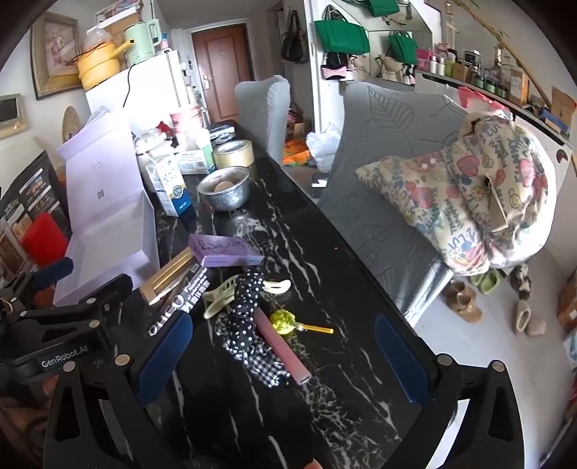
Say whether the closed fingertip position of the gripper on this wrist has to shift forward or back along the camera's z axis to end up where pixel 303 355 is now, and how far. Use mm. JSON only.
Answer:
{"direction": "forward", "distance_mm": 85}

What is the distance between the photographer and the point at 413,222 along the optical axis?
0.934ft

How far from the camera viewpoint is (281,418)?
0.17 metres

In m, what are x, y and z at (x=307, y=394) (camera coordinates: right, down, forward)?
(0.023, 0.147, 0.184)

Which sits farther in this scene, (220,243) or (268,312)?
(220,243)

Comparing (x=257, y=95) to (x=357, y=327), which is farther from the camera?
(x=257, y=95)

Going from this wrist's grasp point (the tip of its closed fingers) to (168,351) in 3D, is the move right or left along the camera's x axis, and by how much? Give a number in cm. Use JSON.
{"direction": "left", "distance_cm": 5.4}

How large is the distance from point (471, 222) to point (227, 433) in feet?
1.28

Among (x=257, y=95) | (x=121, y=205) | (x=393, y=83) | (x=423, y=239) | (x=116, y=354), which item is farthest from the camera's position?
(x=393, y=83)

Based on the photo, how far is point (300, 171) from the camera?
1.91m

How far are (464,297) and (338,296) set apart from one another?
110.5 cm

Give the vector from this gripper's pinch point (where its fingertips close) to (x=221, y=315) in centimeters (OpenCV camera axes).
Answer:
(-6.7, 3.7, 9.3)

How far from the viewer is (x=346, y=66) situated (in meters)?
1.36

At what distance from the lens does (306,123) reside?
2.09m

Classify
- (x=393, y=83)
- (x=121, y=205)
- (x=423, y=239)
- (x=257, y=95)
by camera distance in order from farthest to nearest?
(x=393, y=83) → (x=257, y=95) → (x=121, y=205) → (x=423, y=239)

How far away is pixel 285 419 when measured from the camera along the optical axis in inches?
6.59

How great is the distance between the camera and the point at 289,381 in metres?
0.20

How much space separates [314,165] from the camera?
1940mm

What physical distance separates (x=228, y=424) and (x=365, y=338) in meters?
0.17

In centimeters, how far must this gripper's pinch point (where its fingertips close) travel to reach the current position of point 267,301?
14.2

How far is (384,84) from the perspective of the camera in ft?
5.20

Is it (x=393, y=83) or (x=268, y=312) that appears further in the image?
(x=393, y=83)

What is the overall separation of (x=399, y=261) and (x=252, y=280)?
0.30 m

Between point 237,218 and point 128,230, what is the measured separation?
0.26m

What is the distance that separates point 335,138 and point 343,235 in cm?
172.1

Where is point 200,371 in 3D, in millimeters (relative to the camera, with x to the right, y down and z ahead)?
(-93, 140, 208)

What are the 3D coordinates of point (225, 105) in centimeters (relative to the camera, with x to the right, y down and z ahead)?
(-101.3, -245.4, 321.4)
